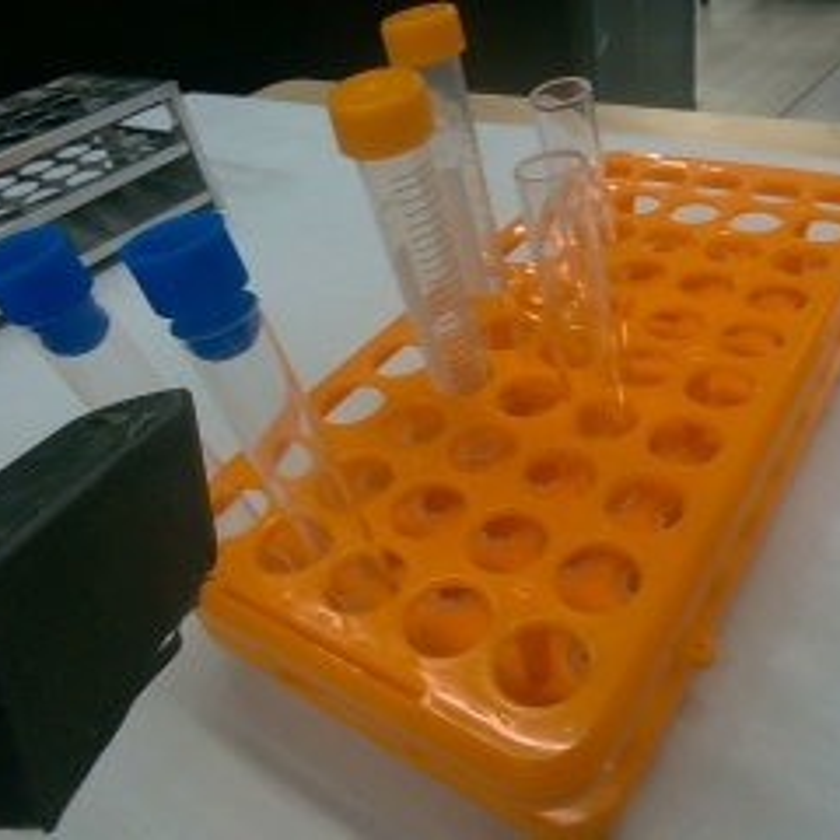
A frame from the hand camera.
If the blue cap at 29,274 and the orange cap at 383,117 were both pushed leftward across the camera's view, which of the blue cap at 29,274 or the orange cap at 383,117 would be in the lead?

the blue cap

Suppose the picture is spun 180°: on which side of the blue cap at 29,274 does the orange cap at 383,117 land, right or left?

left

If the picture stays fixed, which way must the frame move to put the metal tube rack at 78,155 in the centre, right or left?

left

